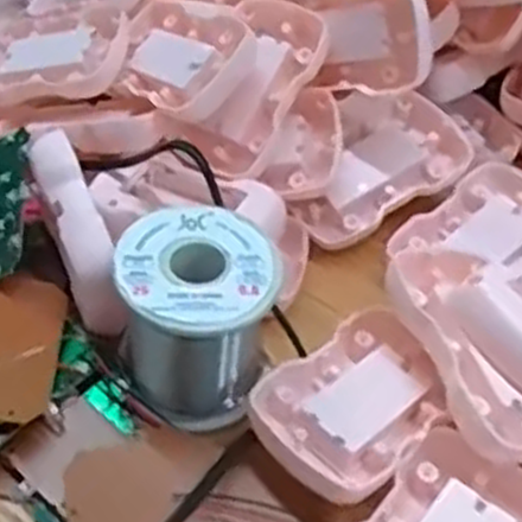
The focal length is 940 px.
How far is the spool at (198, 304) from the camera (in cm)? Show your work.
Edge pixels: (197, 204), (197, 432)
True size ≈ 8.9 cm
Apparent size = 432 - 204 = 228 px
Depth = focal length × true size / apparent size = 940 × 8.9 / 228 = 36.7 cm
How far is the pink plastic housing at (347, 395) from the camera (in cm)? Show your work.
Edge pixels: (276, 462), (430, 359)
True size ≈ 7.0 cm
Apparent size = √((430 - 276)² + (462 - 359)²) = 185 px
Depth = focal length × true size / apparent size = 940 × 7.0 / 185 = 35.6 cm
